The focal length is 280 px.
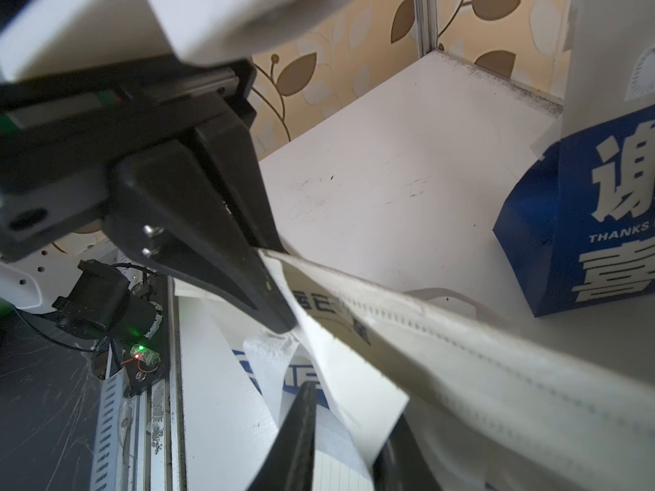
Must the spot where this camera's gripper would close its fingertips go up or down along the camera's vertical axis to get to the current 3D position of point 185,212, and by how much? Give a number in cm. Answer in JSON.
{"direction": "up", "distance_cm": 6.0}

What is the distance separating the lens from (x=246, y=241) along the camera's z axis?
0.111 meters

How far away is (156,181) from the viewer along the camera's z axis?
93 millimetres

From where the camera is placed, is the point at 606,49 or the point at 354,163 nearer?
the point at 606,49

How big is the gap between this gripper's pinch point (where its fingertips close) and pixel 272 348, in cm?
4.9

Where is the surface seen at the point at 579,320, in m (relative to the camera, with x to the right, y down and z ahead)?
(0.257, 0.071, 0.272)

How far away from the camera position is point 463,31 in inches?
22.04

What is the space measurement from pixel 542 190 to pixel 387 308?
0.227 metres

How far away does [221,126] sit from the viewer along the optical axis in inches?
4.46

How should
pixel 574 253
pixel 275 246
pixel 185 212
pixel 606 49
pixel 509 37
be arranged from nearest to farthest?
pixel 185 212 < pixel 275 246 < pixel 606 49 < pixel 574 253 < pixel 509 37

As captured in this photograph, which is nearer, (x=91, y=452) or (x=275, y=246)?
(x=275, y=246)

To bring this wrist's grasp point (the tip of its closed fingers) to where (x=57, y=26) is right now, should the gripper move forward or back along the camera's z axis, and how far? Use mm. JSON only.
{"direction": "back", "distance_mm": 37}

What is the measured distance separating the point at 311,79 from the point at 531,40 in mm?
430

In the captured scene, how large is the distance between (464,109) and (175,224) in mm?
535

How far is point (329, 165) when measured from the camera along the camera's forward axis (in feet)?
1.738

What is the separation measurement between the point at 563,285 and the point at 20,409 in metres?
0.787

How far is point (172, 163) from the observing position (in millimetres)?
97

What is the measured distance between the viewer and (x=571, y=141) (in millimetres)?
170

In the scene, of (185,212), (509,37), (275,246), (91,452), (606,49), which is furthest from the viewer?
(509,37)

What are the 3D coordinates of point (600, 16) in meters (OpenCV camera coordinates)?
(0.142, -0.111, 0.135)

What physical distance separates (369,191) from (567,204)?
293mm

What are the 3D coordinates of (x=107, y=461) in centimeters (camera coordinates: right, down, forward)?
(-28.8, 26.4, 37.6)

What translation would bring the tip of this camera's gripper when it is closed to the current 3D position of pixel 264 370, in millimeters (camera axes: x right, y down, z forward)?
(-36, 11, 46)

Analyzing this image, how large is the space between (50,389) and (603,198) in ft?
2.480

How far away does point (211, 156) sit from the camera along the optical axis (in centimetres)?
10.6

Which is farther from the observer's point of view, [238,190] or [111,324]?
[111,324]

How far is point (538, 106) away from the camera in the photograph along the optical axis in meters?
0.426
